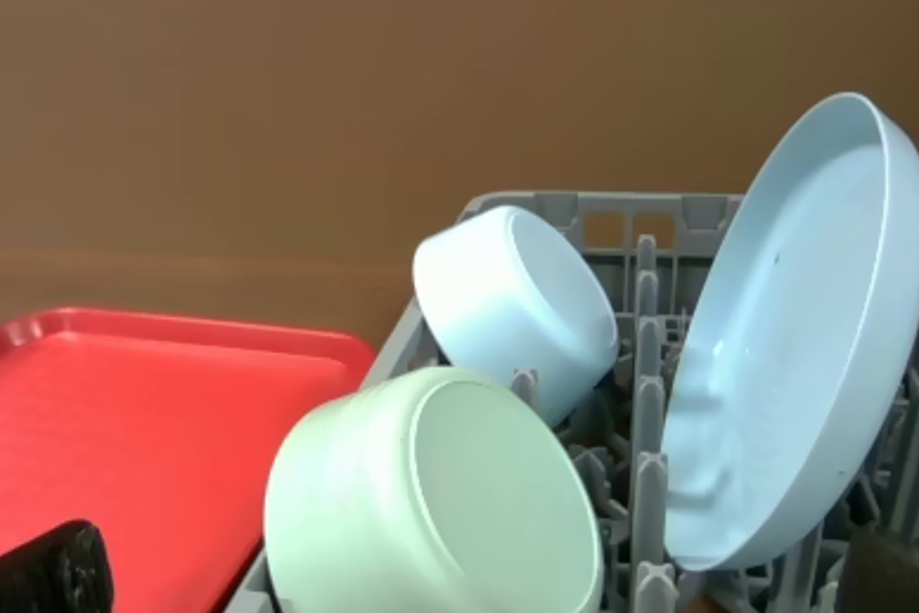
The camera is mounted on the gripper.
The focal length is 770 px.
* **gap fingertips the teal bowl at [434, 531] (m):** 0.12
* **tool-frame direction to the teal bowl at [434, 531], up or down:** down
